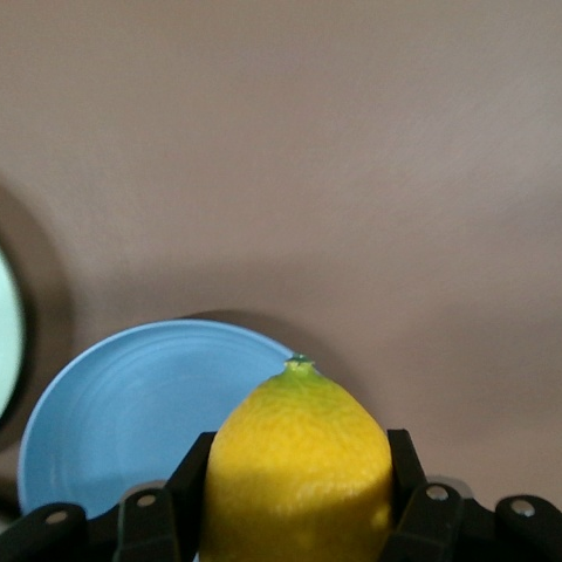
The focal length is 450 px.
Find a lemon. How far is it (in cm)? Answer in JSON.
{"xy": [299, 482], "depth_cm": 11.3}
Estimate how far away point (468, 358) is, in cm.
28.1
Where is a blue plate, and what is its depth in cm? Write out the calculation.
Position in the image: (114, 424)
Edge pixels: (22, 510), (222, 323)
Apparent size = √((222 − 22)² + (510 − 323)²) = 274 px
Physical size ≈ 15.8 cm
Distance from the camera = focal length × physical size / apparent size = 450 × 15.8 / 274 = 25.9 cm
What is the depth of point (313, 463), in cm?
11.6
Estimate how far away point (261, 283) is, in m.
0.270
